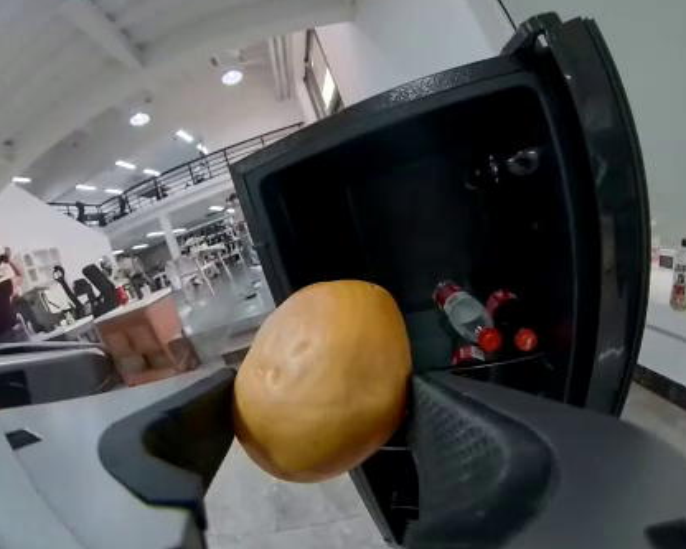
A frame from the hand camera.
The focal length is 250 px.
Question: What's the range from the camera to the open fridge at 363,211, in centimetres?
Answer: 56.5

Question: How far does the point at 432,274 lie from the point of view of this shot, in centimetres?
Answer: 57.8

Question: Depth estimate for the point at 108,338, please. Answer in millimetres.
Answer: 1701

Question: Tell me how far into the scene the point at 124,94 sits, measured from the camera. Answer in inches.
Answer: 60.4

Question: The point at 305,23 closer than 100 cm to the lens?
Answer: no

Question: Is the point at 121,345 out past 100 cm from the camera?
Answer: yes

